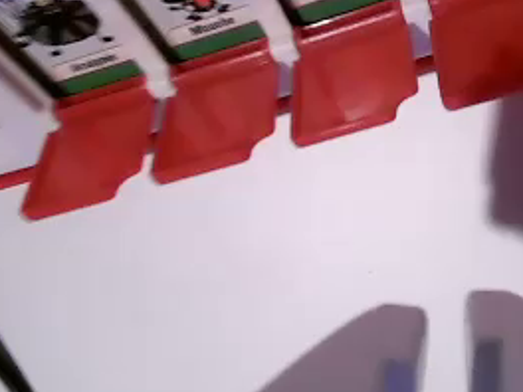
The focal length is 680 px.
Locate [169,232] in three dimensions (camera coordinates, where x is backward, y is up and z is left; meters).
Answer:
(-0.199, -0.010, 0.025)

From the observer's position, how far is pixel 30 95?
177 millimetres

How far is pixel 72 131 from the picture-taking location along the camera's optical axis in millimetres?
175

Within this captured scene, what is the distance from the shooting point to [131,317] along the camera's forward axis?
8.19 inches

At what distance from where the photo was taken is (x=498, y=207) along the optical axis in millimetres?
168

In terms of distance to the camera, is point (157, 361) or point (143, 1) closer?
point (143, 1)

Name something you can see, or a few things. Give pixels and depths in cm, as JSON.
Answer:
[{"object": "bare bench", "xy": [347, 244], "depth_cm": 18.2}]

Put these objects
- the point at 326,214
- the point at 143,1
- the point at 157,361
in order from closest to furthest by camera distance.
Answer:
the point at 143,1, the point at 326,214, the point at 157,361

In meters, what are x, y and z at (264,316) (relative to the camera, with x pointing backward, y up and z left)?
(-0.194, -0.034, -0.001)

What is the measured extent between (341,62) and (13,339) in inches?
5.41

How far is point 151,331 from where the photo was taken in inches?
8.15

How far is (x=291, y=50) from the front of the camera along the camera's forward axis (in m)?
0.159

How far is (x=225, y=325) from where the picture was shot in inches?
7.83

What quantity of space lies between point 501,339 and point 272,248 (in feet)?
0.360

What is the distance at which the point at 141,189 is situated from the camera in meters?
0.199

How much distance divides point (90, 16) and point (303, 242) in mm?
74

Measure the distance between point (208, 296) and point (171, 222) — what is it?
0.91 inches
